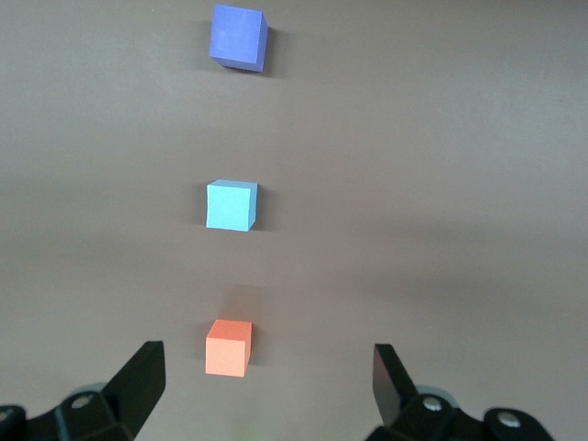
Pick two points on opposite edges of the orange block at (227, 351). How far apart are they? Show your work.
Actual size ≈ 8.4 cm
Edges: (226, 375), (230, 320)
Apparent size = √((230 − 226)² + (375 − 320)²) = 55 px
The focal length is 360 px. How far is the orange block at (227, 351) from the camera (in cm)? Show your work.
Depth = focal length × actual size / apparent size = 360 × 8.4 / 55 = 55.0 cm
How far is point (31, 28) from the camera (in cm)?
49.5
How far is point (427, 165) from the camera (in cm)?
52.4
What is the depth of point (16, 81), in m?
0.51
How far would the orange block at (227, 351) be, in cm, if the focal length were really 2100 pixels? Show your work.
Depth = focal length × actual size / apparent size = 2100 × 8.4 / 55 = 320.7 cm
